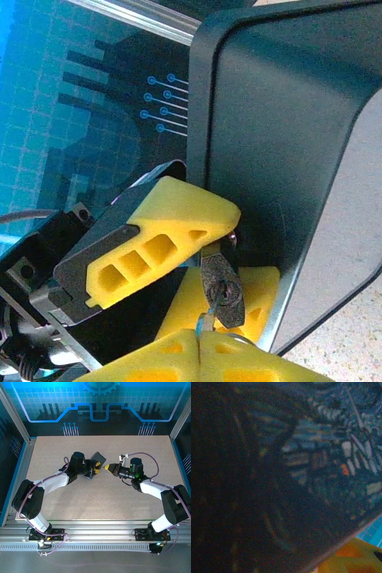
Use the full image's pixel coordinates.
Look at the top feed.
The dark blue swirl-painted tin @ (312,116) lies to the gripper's right.
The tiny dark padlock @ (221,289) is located 0.03 metres from the end effector's fingertips.
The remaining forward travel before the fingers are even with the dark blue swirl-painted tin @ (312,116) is 0.04 metres.
